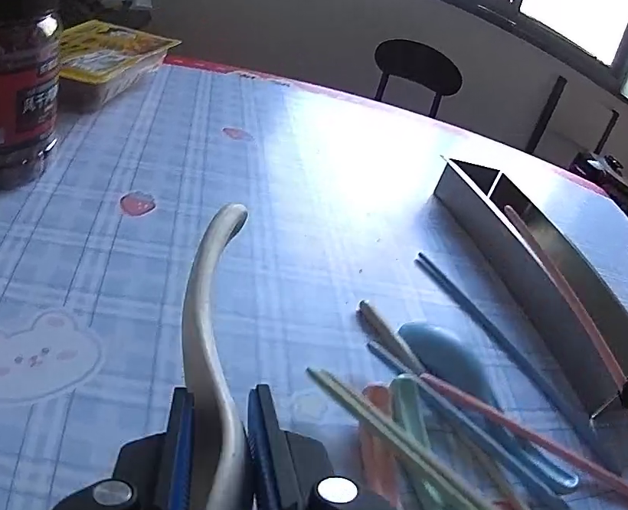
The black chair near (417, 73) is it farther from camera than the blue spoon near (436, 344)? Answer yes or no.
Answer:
Yes
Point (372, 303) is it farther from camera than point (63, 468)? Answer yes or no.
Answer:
Yes
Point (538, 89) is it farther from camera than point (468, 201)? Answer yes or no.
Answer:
Yes
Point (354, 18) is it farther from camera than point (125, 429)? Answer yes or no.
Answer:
Yes
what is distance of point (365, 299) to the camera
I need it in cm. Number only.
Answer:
30.3
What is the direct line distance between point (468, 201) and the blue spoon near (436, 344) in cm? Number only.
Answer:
20.1
